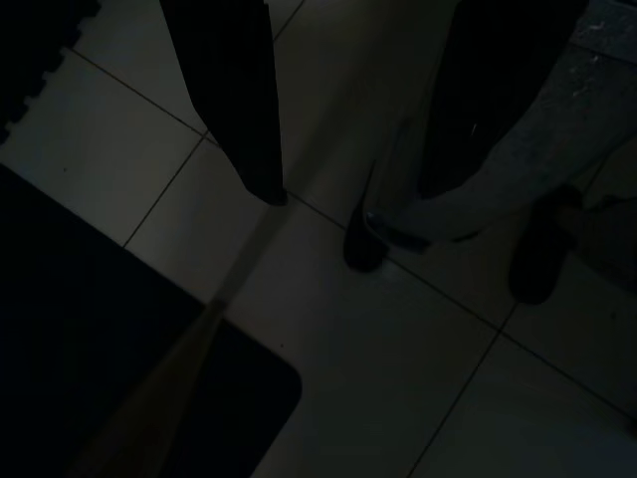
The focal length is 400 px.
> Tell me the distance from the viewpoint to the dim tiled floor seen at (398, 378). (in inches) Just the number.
24.1
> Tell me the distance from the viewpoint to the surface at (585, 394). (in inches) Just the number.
23.3
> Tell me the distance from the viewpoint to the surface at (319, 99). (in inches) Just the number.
26.3
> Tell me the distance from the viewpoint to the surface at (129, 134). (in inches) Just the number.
27.3
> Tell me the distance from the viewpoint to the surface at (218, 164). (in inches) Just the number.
26.4
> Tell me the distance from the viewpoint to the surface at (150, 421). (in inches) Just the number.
11.3
